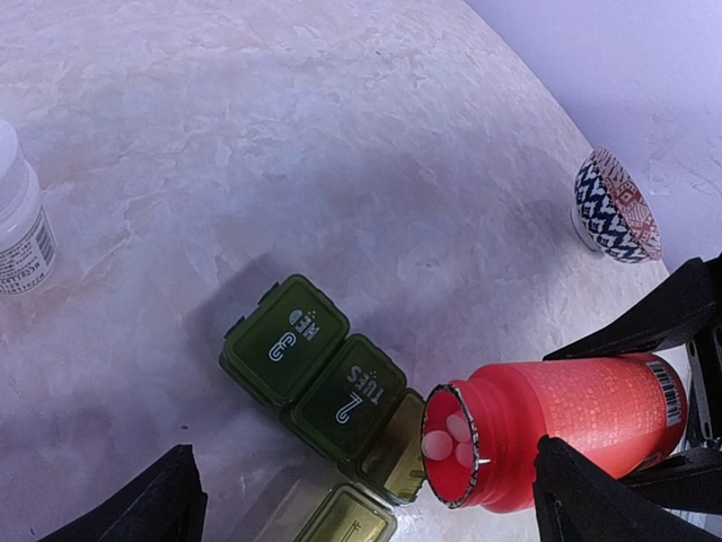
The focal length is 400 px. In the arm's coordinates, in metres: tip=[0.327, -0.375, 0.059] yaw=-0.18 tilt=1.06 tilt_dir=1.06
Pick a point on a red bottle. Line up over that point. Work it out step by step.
Red bottle: at (617, 409)
Going straight down, the gripper lands at: (299, 471)
Error right in the image ≈ 0.075 m
Error up in the image ≈ 0.010 m
Image right, in the arm's axes = (cos(yaw), sin(yaw)) = (cos(-0.18), sin(-0.18)) = (0.984, -0.179)
Image up, in the arm's axes = (-sin(yaw), cos(yaw)) = (0.179, 0.984)
Move = error right × image right + error up × image up = 0.075 × (0.984, -0.179) + 0.010 × (0.179, 0.984) = (0.076, -0.004) m
Target = tip + move = (0.327, -0.375) + (0.076, -0.004) = (0.403, -0.379) m
Length of the move = √(0.076² + (-0.004)²) = 0.076 m
Lined up to begin with (within 0.02 m)? 0.076 ≥ 0.02, so no
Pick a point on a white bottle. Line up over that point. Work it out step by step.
White bottle: at (28, 251)
Going straight down, the gripper lands at: (299, 471)
Error right in the image ≈ -0.105 m
Error up in the image ≈ 0.050 m
Image right, in the arm's axes = (cos(yaw), sin(yaw)) = (cos(-0.18), sin(-0.18)) = (0.984, -0.179)
Image up, in the arm's axes = (-sin(yaw), cos(yaw)) = (0.179, 0.984)
Move = error right × image right + error up × image up = -0.105 × (0.984, -0.179) + 0.050 × (0.179, 0.984) = (-0.094, 0.068) m
Target = tip + move = (0.327, -0.375) + (-0.094, 0.068) = (0.233, -0.307) m
Length of the move = √((-0.094)² + 0.068²) = 0.116 m
Lined up to begin with (within 0.02 m)? 0.116 ≥ 0.02, so no
